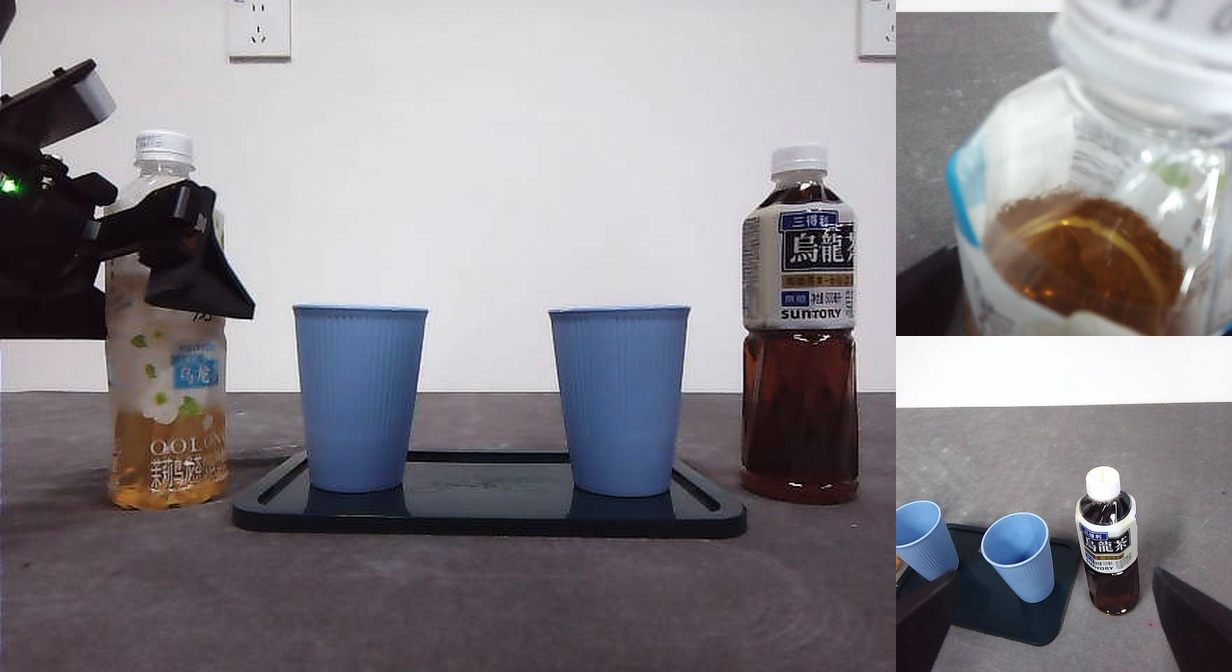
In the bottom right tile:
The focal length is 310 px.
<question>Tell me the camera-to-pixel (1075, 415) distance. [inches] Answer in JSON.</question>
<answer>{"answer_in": 29.3}</answer>
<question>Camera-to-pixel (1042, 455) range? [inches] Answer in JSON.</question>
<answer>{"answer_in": 25.7}</answer>
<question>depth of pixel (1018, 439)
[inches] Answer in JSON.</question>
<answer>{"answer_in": 28.0}</answer>
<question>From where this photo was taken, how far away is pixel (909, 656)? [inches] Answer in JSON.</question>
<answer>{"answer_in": 3.5}</answer>
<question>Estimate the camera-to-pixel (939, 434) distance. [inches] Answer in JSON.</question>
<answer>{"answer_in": 30.4}</answer>
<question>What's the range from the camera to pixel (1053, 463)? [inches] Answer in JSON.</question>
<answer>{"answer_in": 25.0}</answer>
